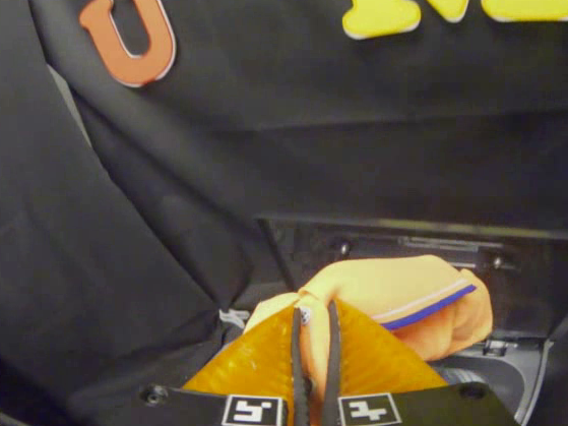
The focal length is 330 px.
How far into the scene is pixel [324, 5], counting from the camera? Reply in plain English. Pixel [324, 5] has a depth from the camera of 37.5 centimetres.
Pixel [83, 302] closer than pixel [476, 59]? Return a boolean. false
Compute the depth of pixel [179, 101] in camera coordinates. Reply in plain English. Measured from the camera, pixel [179, 101] is 63.2 centimetres away.
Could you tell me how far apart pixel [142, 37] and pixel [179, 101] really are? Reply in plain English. The actual distance between pixel [142, 37] and pixel [179, 101] is close to 18.2 centimetres.
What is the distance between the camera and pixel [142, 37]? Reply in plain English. Relative to the camera, pixel [142, 37] sits at a depth of 51.7 centimetres.
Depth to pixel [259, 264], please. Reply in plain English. The distance from the camera to pixel [259, 264] comes out to 111.4 centimetres.
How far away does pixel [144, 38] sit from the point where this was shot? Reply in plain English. The photo places pixel [144, 38] at a depth of 51.8 centimetres.
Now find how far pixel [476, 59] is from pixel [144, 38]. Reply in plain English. Between pixel [144, 38] and pixel [476, 59], the distance is 59.8 centimetres.
